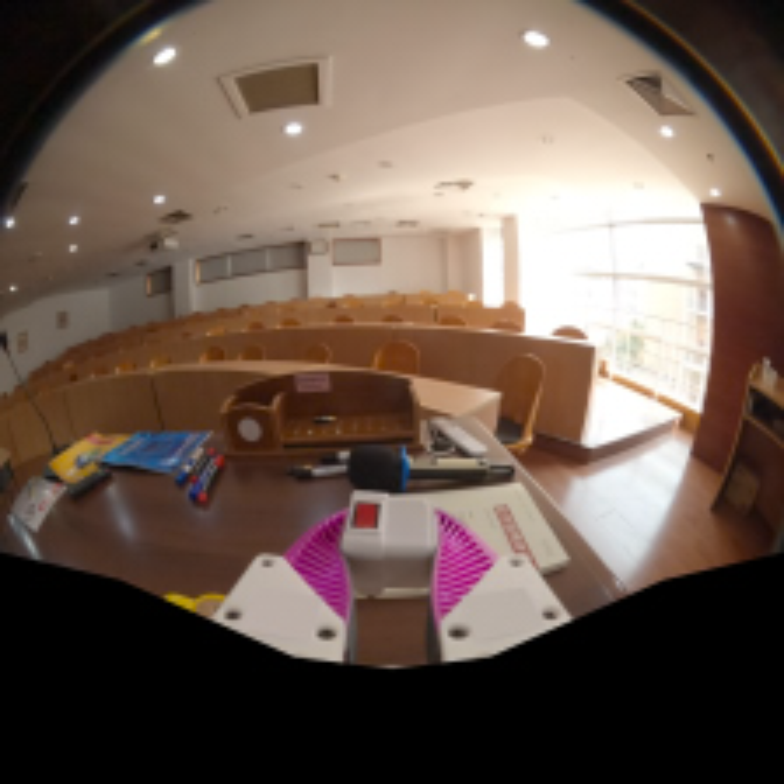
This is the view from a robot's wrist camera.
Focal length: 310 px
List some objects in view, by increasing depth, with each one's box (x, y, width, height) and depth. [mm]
1. yellow object: [164, 592, 60, 24]; 196 mm
2. white paper booklet: [427, 483, 143, 91]; 369 mm
3. black microphone: [346, 444, 168, 50]; 452 mm
4. wooden desk organizer: [220, 371, 200, 84]; 616 mm
5. wooden chair: [494, 354, 52, 104]; 1919 mm
6. wooden chair: [371, 340, 49, 34]; 2583 mm
7. wooden chair: [304, 343, 28, 21]; 2700 mm
8. wooden chair: [200, 346, 24, 18]; 3036 mm

